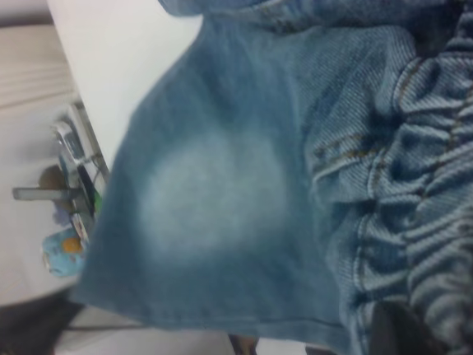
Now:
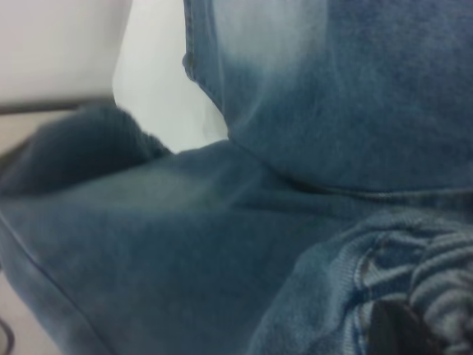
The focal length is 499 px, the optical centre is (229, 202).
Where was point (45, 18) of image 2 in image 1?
out of view
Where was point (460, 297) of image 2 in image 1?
moved
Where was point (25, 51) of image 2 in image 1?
out of view
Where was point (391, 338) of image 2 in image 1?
on the gripper
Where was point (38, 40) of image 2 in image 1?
out of view
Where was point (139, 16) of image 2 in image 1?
out of view
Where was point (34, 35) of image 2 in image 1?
out of view
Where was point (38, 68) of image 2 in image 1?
out of view
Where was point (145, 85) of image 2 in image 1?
out of view
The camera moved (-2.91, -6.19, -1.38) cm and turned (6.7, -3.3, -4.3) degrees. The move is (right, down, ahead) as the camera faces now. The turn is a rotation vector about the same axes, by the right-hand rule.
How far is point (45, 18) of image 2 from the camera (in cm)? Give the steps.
Match in image 1: out of view, so can't triangulate
Depth by eye ≈ 84.1 cm
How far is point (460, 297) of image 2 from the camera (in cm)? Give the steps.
Match in image 1: it moved, so can't triangulate
Depth by eye ≈ 11.3 cm
